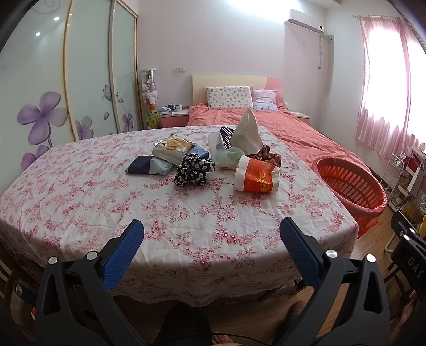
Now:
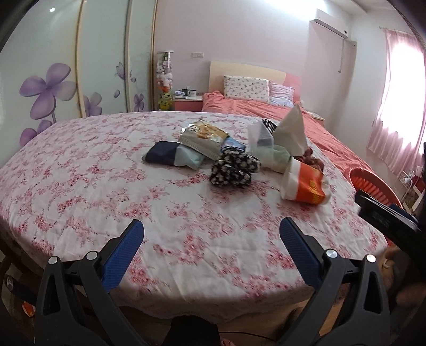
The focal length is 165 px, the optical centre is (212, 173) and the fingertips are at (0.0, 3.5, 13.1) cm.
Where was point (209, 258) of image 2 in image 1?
[168, 235]
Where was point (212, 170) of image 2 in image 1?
[176, 173]
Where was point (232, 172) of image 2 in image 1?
[188, 173]
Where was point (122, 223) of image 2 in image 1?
[109, 217]
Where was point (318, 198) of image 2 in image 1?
[265, 187]
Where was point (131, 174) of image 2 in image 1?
[117, 183]
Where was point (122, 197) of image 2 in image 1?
[110, 200]
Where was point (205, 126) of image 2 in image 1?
[174, 140]
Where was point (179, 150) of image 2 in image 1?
[152, 161]
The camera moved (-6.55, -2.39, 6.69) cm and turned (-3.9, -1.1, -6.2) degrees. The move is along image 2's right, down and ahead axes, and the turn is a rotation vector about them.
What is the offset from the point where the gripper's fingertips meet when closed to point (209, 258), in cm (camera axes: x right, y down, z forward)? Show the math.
Same point in image 1: (168, 235)
Lens distortion: too large to triangulate
Depth by eye: about 16.2 cm
Right of the camera: about -0.3 cm
Down from the camera: about 9.2 cm
Offset = (right, down, depth) - fingertips = (-0.3, 9.2, 16.2) - (0.0, 3.5, 13.1) = (-0.3, 5.7, 3.1) cm
Would closing now pinch that exact spot? no
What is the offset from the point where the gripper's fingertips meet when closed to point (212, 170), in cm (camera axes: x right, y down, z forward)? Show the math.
Same point in image 1: (176, 173)
Lens distortion: small
With the camera's turn undone = (176, 173) rotated by (3.9, 1.1, 6.2) degrees = (180, 158)
Parallax in x = 180 - 212 = -32 px
Pixels from centre = 180 - 212 = -32 px
Depth = (focal length * move right - pixels from centre * move ahead) / parallax = (165 * (-6.55) - (-32) * 6.69) / (-32) = (-1080.75 - (-214.08)) / (-32) = -866.67 / (-32) = 27.1 cm
Right of the camera = (x - centre x) * depth / focal length = (212 - 212) * 27.1 / 165 = 0.0 cm
Down from the camera = (y - centre y) * depth / focal length = (170 - 173) * 27.1 / 165 = -0.5 cm
Offset = (right, down, depth) - fingertips = (0.0, -0.5, 27.1) - (0.0, 3.5, 13.1) = (0.0, -4.0, 14.0) cm
Would closing now pinch that exact spot? no
